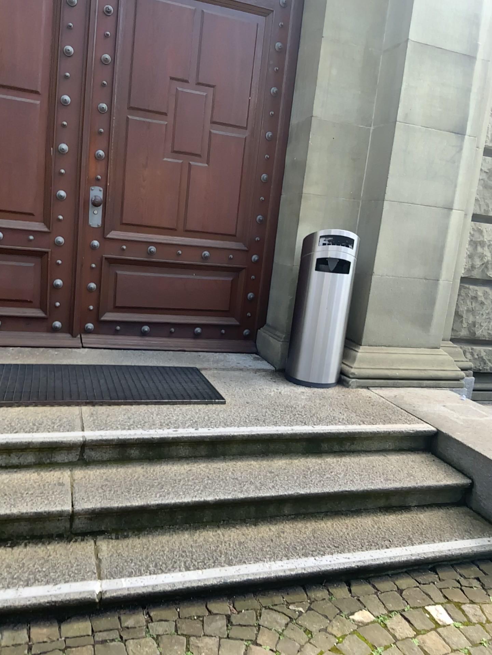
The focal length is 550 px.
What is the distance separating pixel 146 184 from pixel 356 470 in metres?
2.44

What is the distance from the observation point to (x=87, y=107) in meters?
3.65

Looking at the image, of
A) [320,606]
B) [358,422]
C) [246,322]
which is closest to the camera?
[320,606]

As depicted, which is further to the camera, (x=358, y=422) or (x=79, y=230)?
(x=79, y=230)

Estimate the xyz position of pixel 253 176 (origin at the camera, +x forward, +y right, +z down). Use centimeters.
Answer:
(416, 7, -109)

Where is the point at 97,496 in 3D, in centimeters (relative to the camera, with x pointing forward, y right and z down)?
(227, -61, 73)

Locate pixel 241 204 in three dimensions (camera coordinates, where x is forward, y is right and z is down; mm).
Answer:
(4180, -32, -885)

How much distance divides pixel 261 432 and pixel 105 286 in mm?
1805

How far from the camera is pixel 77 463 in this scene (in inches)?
96.9

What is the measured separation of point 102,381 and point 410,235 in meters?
2.32

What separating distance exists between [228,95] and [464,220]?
77.2 inches

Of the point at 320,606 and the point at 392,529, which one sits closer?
the point at 320,606

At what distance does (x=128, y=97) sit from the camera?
149 inches

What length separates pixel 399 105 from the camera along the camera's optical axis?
3.69m

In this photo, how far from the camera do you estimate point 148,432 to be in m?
2.64

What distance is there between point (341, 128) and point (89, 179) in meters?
1.79

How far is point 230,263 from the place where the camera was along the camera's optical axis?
13.9 feet

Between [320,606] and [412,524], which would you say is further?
[412,524]

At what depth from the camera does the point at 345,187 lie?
393 centimetres

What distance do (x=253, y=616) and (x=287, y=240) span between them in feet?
8.61

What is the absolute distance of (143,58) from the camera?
12.3ft

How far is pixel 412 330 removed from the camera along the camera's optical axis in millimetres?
4047

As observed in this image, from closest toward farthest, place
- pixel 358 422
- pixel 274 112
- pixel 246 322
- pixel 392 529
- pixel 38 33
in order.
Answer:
pixel 392 529, pixel 358 422, pixel 38 33, pixel 274 112, pixel 246 322
